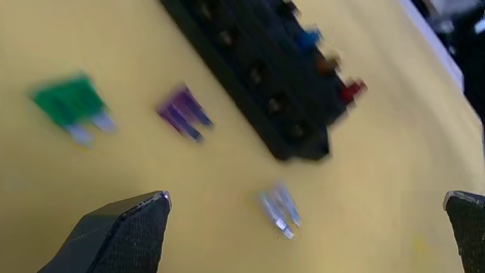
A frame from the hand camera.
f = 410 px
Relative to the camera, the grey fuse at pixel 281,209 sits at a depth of one hundred sixty-three millimetres.
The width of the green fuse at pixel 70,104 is sixteen millimetres.
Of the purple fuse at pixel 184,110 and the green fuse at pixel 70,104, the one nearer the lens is the green fuse.
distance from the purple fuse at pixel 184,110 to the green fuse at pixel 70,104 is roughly forty-four millimetres
